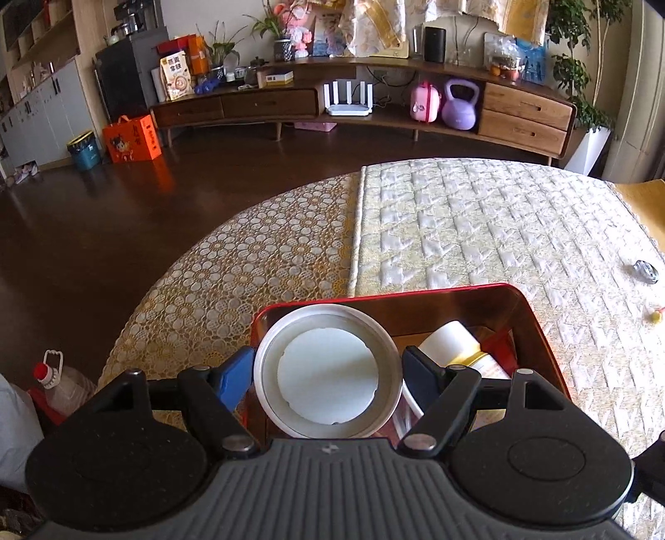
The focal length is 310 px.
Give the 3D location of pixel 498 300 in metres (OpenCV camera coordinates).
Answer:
(0.120, 0.016, 0.198)

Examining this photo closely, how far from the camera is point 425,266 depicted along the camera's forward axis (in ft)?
0.963

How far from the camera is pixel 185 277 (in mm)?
305

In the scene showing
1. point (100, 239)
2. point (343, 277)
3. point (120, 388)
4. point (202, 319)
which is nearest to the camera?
point (120, 388)

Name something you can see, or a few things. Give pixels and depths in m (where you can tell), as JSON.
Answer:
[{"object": "round gold jar lid", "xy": [328, 372], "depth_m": 0.140}, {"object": "lace cloth", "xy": [249, 266]}, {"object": "red tin box", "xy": [521, 316], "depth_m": 0.186}, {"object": "quilted cream runner", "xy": [478, 224], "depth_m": 0.334}, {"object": "plastic bottle", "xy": [58, 384]}]

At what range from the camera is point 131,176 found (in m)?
1.621

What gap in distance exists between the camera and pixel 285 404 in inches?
5.45

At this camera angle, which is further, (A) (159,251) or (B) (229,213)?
(B) (229,213)

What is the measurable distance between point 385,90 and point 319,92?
1.435ft

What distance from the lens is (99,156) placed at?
6.216 ft

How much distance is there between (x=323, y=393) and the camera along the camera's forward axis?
0.140m

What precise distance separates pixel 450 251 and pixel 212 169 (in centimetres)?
154.6

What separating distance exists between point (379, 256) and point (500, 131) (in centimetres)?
145.8

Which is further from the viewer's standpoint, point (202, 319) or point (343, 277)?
point (343, 277)

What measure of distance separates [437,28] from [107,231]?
199.5 centimetres

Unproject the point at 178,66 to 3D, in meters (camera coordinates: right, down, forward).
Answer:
(-0.965, -1.352, 1.489)

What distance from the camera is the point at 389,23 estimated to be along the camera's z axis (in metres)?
1.189

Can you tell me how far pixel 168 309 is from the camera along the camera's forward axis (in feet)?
0.910
